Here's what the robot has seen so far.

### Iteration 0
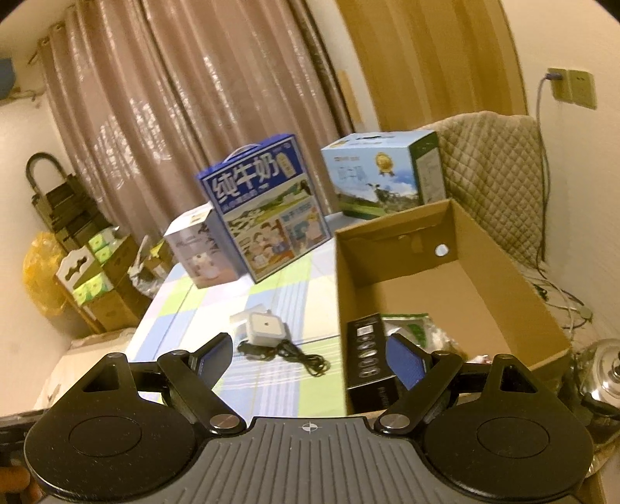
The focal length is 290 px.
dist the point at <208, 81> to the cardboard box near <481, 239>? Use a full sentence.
The vector from the point at <208, 81> to the cardboard box near <481, 239> has a length of 1565 millimetres.
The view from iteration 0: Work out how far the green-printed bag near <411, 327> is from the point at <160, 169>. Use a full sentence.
From the green-printed bag near <411, 327> to the point at <160, 169> it is 1726 millimetres.
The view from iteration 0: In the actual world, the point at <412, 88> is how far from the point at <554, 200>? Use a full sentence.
The straight-line distance between the point at <412, 88> and the point at <554, 200> is 545 millimetres.

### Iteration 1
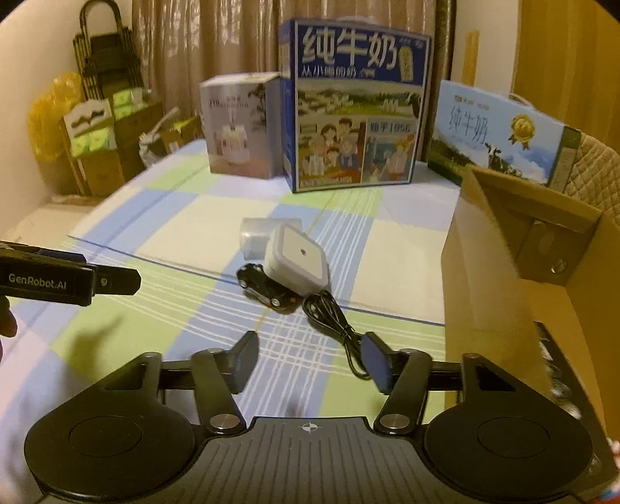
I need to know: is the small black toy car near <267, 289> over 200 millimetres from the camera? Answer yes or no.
yes
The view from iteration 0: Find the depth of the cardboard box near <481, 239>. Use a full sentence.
In camera coordinates, the cardboard box near <481, 239> has a depth of 349 millimetres.
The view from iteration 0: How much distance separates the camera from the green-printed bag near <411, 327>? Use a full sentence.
The camera sees the green-printed bag near <411, 327> at a depth of 373 millimetres.

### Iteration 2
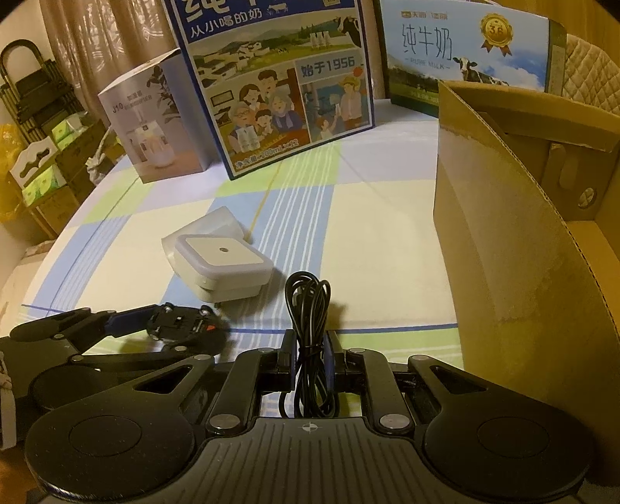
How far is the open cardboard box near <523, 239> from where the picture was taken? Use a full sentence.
The open cardboard box near <523, 239> is at a depth of 79 millimetres.
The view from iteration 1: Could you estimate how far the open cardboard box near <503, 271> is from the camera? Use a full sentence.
The open cardboard box near <503, 271> lies at roughly 140 millimetres from the camera.
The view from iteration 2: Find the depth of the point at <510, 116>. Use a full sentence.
The range from the camera to the point at <510, 116> is 148 millimetres.
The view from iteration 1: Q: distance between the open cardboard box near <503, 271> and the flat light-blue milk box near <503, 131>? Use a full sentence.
The straight-line distance between the open cardboard box near <503, 271> and the flat light-blue milk box near <503, 131> is 381 millimetres.
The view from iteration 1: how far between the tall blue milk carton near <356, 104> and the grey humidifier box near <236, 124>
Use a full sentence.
The tall blue milk carton near <356, 104> and the grey humidifier box near <236, 124> are 201 millimetres apart.
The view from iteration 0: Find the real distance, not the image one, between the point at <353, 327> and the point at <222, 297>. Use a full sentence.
The distance of the point at <353, 327> from the point at <222, 297> is about 432 millimetres.
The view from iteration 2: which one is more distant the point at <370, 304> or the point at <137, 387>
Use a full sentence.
When the point at <370, 304> and the point at <137, 387> are compared by camera distance, the farther is the point at <370, 304>.
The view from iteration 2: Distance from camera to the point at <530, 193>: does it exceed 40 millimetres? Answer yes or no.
yes
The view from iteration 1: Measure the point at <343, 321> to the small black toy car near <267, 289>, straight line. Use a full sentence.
The point at <343, 321> and the small black toy car near <267, 289> sit about 78 millimetres from each other.
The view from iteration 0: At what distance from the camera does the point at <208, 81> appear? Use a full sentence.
The point at <208, 81> appears at a camera distance of 1277 millimetres.
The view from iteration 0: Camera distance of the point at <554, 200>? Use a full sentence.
In camera coordinates, the point at <554, 200> has a depth of 633 millimetres.
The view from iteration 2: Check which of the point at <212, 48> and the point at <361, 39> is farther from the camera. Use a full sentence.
Between the point at <212, 48> and the point at <361, 39>, the more distant from the lens is the point at <361, 39>.
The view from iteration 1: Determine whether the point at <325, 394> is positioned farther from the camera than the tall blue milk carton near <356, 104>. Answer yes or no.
no
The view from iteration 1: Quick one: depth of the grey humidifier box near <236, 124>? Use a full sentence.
The picture puts the grey humidifier box near <236, 124> at a depth of 434 millimetres.
